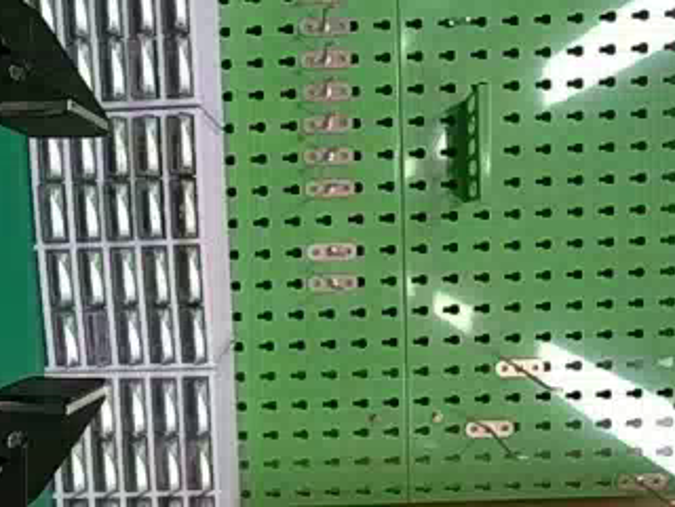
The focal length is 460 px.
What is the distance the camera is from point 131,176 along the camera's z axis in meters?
0.553

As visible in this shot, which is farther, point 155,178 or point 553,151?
point 553,151

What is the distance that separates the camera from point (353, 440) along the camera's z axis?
751mm

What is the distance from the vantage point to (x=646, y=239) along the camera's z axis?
2.471ft

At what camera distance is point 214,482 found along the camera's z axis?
0.580 meters

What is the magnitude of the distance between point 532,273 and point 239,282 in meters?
0.471

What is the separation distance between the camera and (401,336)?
0.747 m

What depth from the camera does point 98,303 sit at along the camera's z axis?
565mm

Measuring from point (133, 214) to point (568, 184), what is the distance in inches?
25.60

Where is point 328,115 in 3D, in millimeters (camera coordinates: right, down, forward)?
(-16, -218, 719)

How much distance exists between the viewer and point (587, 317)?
75.8 cm

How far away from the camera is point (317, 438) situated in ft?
2.455

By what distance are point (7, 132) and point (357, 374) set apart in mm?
596

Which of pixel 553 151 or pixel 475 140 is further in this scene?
pixel 553 151

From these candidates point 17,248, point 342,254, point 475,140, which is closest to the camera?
point 17,248

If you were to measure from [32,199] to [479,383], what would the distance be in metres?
0.709

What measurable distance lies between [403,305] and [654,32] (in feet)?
1.883

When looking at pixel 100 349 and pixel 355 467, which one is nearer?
pixel 100 349

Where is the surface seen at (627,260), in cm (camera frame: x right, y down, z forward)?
(46.3, 1.2, 75.5)

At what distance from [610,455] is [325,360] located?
0.496m

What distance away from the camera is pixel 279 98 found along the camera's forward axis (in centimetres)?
71.4

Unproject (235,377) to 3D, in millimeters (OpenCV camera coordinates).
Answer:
(-168, 202, 735)

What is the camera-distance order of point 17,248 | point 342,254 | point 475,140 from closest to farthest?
point 17,248 → point 475,140 → point 342,254
